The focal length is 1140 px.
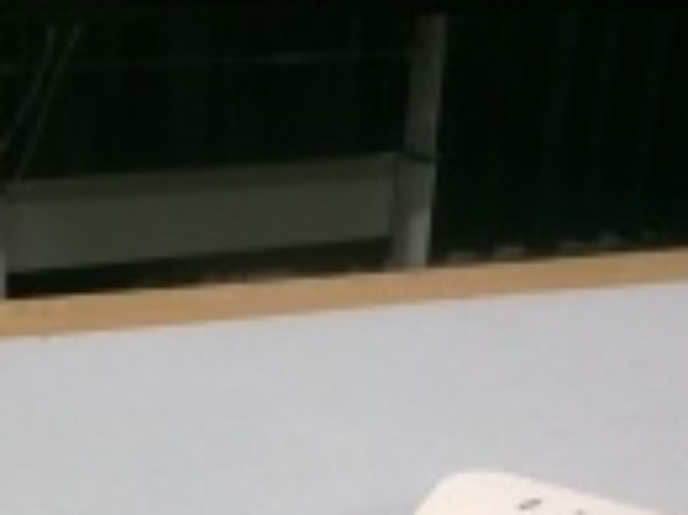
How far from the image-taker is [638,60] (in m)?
2.523

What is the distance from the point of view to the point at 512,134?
2.510 metres

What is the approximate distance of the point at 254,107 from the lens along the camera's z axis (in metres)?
2.313

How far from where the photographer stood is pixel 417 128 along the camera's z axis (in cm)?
213.1

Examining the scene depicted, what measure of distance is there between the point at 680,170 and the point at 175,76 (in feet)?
3.613

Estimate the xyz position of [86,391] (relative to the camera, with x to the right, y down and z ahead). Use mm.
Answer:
(-101, 53, 439)

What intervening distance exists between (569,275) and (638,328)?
0.128 m

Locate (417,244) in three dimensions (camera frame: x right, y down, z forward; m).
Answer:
(0.125, -0.022, 2.193)

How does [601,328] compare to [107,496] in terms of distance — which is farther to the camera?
[601,328]

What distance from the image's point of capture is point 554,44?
2474 millimetres

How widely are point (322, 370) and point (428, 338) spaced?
6.4 centimetres

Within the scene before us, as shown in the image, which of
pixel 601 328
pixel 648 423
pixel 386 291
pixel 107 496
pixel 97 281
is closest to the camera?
pixel 107 496

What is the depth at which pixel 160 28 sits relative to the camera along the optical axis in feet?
7.185

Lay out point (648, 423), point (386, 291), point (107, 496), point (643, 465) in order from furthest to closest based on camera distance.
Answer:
point (386, 291)
point (648, 423)
point (643, 465)
point (107, 496)

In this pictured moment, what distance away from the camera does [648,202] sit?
2.620 meters

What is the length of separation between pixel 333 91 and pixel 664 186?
75.7cm

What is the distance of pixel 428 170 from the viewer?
7.057 feet

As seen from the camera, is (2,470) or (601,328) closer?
(2,470)

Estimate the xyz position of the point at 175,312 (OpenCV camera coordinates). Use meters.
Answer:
(-0.089, 0.029, 0.596)

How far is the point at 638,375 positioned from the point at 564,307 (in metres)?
0.082

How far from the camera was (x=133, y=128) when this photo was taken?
223.7 cm

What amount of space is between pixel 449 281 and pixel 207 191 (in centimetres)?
144.2
